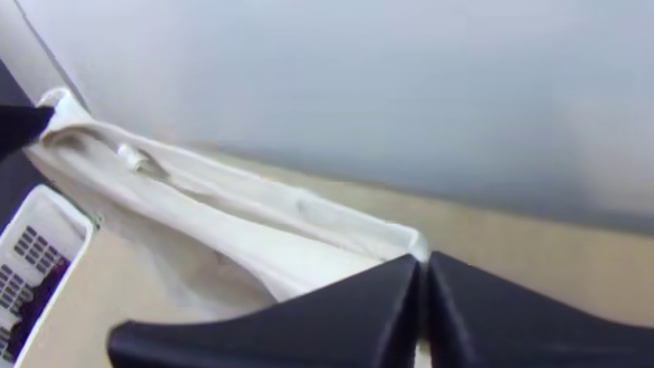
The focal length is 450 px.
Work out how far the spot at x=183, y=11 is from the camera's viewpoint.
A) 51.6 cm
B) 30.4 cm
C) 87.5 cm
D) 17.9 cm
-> A
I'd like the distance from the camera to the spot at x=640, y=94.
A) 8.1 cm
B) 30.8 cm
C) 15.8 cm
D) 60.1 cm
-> B
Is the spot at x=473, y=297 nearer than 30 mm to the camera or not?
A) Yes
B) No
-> B
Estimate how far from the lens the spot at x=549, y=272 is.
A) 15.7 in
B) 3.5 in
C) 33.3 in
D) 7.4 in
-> A
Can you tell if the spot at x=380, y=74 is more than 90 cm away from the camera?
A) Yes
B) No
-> B
